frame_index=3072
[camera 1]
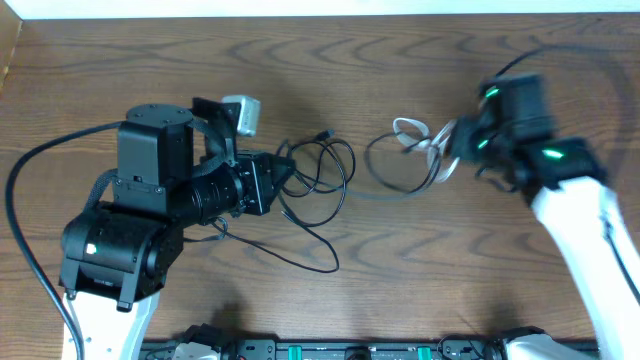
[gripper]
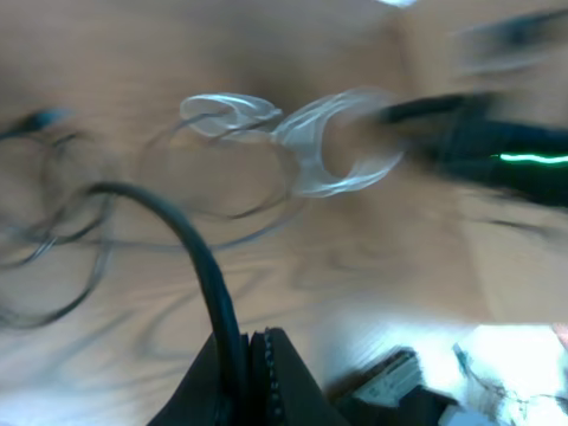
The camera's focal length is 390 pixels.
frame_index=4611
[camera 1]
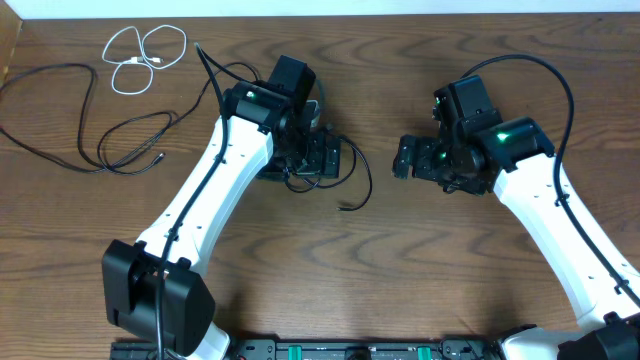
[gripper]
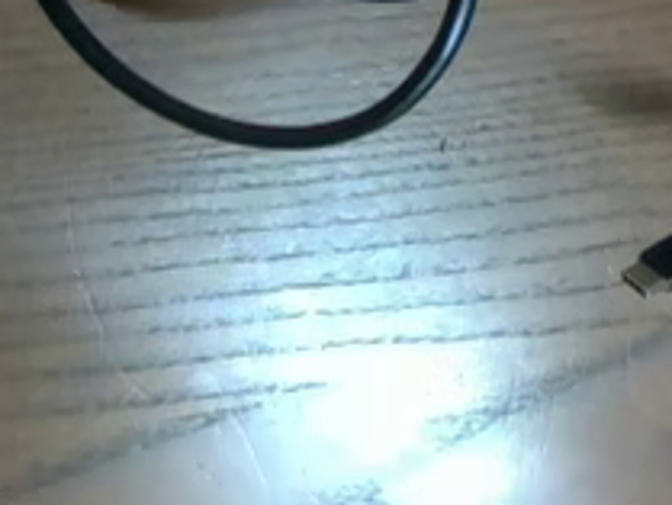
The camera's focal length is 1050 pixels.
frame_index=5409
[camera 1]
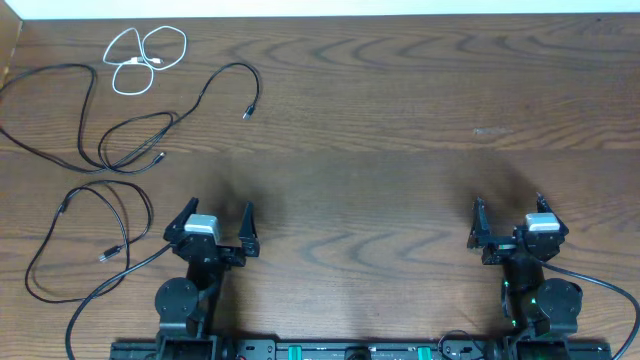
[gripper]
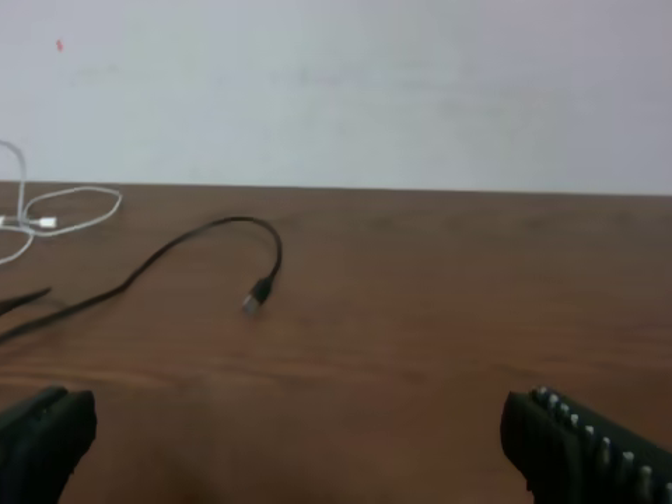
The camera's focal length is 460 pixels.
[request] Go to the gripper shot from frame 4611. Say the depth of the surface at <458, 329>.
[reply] The camera is 10.2 inches from the surface at <458, 329>.
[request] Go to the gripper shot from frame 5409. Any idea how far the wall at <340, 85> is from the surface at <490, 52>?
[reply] Best guess: 7.5 inches.
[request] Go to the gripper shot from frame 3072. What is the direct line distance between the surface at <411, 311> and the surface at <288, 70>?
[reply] That's roughly 19.4 inches.
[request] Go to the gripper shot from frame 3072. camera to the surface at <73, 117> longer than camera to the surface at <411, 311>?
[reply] no
